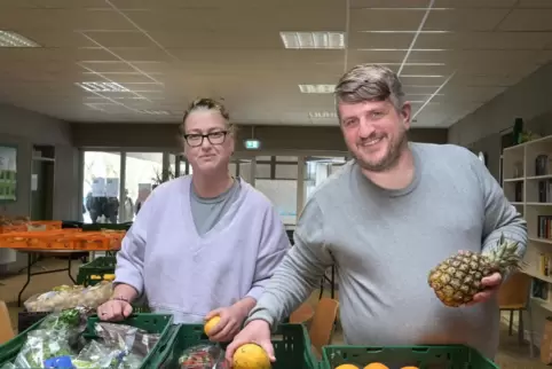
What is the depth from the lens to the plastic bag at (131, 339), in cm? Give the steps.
Edges: (94, 329), (154, 346)
True span across the line of sight ≈ 15.9 cm
Apparent span = √((154 − 94)² + (346 − 329)²) = 62 px
Focal length ≈ 550 px
Depth = focal length × true span / apparent span = 550 × 15.9 / 62 = 141.0 cm
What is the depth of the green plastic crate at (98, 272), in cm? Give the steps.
Edges: (76, 280), (116, 259)
True span across the line of sight ≈ 27.3 cm
Apparent span = √((116 − 76)² + (280 − 259)²) = 45 px
Depth = focal length × true span / apparent span = 550 × 27.3 / 45 = 333.7 cm
